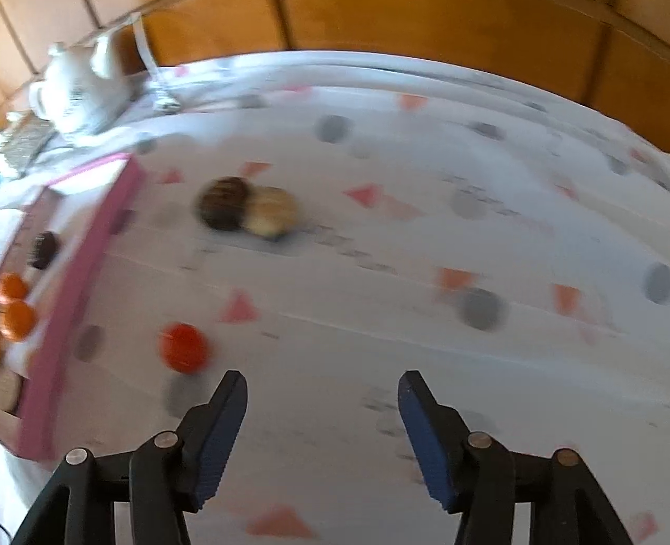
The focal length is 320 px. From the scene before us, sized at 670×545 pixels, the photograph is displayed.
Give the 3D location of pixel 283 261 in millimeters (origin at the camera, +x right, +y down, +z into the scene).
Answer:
(-35, -7, 220)

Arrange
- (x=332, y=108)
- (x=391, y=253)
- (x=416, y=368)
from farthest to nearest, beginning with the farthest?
1. (x=332, y=108)
2. (x=391, y=253)
3. (x=416, y=368)

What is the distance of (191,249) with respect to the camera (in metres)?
0.233

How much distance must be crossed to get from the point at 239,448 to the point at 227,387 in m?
0.086

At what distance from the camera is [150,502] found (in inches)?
1.81

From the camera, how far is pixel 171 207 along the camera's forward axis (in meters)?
0.260

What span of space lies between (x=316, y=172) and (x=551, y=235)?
7.88 inches

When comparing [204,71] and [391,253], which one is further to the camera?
[204,71]

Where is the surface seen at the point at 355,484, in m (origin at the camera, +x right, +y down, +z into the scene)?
(0.012, 0.110, 0.142)

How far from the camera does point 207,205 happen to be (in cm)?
22.8

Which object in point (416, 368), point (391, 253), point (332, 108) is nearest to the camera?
point (416, 368)

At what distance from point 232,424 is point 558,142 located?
31.5 centimetres

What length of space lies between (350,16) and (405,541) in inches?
19.17

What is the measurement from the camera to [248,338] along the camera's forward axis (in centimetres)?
19.2

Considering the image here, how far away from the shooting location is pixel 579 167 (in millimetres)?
219

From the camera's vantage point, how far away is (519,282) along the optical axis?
0.636 feet

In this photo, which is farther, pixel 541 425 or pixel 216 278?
pixel 216 278

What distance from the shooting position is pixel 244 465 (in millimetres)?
150

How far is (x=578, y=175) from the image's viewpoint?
0.222 metres

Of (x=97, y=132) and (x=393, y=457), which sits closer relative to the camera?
(x=393, y=457)

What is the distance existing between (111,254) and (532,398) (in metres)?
0.340

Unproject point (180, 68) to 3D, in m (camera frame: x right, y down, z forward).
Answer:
(-0.242, -0.331, 0.398)
